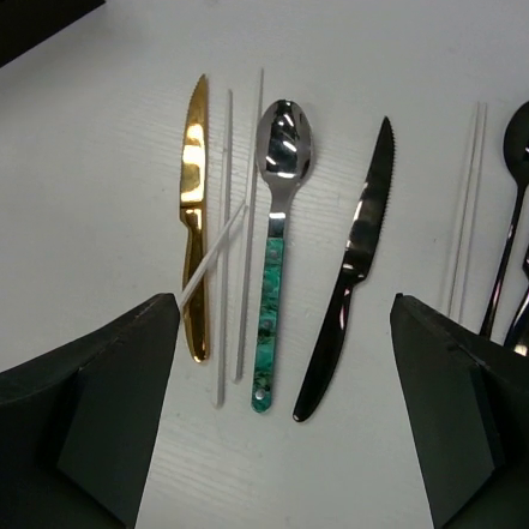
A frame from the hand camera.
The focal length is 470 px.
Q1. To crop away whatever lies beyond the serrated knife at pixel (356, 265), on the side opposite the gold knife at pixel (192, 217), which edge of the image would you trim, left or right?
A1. right

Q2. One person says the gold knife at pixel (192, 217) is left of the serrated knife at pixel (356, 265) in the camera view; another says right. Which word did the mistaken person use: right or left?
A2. right

